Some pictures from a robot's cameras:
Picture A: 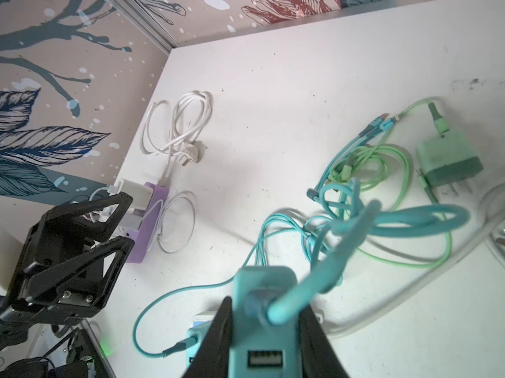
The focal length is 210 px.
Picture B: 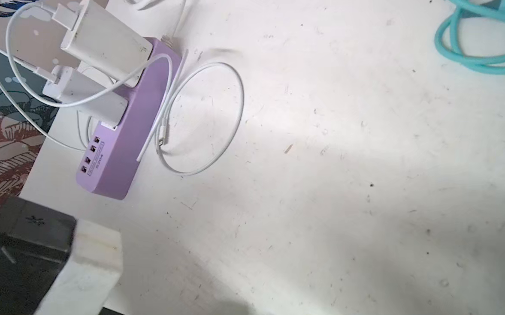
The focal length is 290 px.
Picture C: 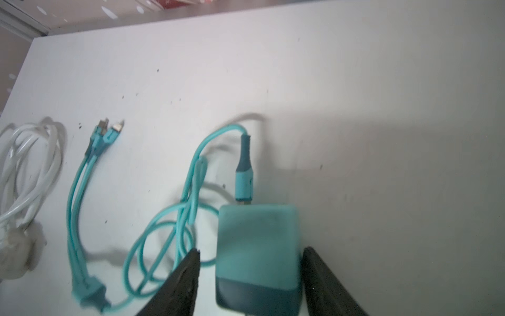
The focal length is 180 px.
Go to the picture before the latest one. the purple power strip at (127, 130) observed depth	307 mm
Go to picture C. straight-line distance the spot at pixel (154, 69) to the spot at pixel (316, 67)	161 mm
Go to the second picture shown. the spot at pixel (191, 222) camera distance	250 mm
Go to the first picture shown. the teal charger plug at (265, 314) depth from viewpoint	74 mm
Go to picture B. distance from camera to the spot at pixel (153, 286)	253 mm
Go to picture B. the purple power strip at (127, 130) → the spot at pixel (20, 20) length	343 mm
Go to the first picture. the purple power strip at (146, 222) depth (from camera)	458 mm
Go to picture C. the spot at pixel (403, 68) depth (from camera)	98 mm
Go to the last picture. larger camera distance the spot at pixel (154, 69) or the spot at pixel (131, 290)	The spot at pixel (154, 69)
